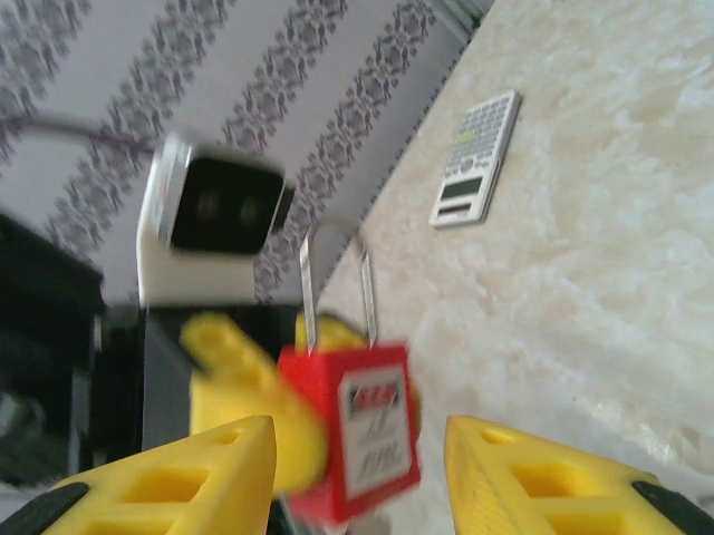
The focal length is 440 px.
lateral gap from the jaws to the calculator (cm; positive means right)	13
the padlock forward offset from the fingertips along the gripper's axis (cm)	3
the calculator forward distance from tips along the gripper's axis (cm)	42
